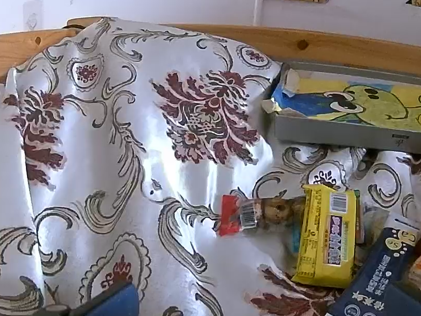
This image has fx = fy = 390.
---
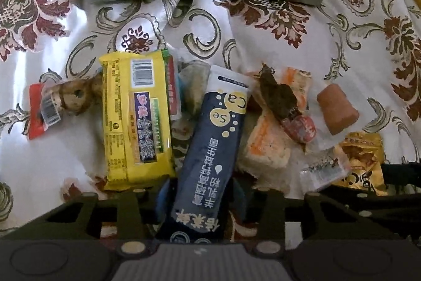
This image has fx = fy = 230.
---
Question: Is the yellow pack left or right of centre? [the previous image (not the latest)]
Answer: Right.

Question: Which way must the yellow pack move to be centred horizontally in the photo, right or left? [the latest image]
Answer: Right.

